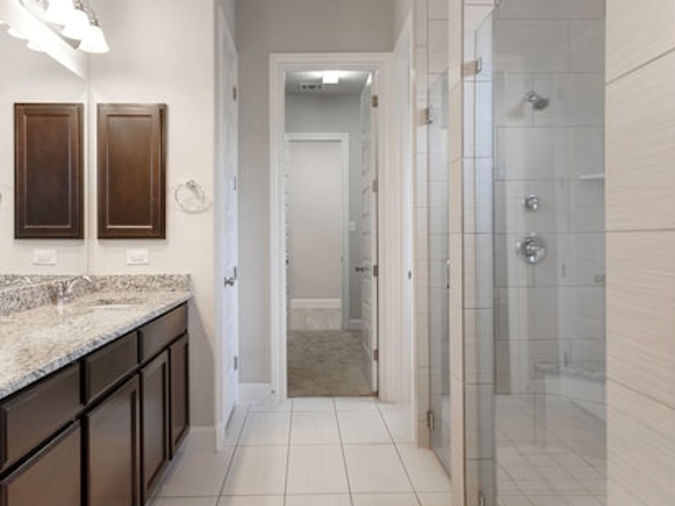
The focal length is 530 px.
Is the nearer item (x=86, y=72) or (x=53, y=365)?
(x=53, y=365)

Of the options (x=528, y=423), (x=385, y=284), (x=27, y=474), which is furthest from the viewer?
(x=385, y=284)

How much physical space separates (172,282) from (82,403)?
4.31ft

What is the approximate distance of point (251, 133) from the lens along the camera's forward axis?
357 centimetres

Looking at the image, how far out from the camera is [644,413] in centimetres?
97

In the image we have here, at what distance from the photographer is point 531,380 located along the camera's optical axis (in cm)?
171

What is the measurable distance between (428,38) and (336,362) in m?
2.92

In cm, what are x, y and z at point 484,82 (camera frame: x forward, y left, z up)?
(198, -54, 63)

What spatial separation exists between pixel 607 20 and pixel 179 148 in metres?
2.15

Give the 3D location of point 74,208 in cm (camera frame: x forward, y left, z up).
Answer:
(261, 132, 22)

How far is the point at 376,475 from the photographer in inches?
99.9

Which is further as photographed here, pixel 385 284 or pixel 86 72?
pixel 385 284

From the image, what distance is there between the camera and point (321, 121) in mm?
6357

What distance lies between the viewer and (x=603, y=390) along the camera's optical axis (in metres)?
1.21

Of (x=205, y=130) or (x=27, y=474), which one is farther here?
(x=205, y=130)

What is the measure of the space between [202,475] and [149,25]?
227 centimetres

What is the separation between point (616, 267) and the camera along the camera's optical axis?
1.07 m

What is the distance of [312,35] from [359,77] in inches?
78.2

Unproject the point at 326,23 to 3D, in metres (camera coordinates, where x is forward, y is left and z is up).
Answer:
(3.59, 0.08, 1.55)

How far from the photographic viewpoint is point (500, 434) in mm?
1896

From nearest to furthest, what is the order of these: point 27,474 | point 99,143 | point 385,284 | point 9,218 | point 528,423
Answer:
1. point 27,474
2. point 528,423
3. point 9,218
4. point 99,143
5. point 385,284

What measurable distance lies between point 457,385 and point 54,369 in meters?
1.43

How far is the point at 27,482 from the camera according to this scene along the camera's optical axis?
1.14 m
